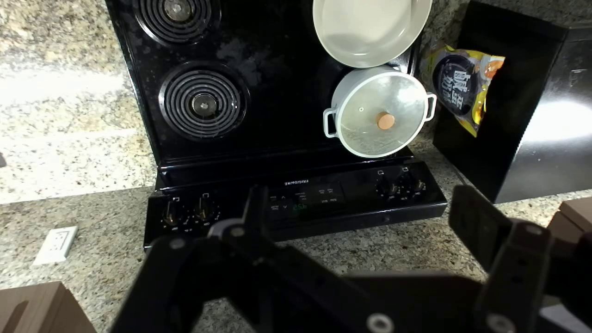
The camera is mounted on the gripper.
How about the white two-handled pot, does it exceed 20 centimetres across?
A) Yes
B) No
Answer: A
What's the camera depth reading for the black appliance at x=525, y=161?
A) 84.7 centimetres
B) 45.2 centimetres
Answer: A
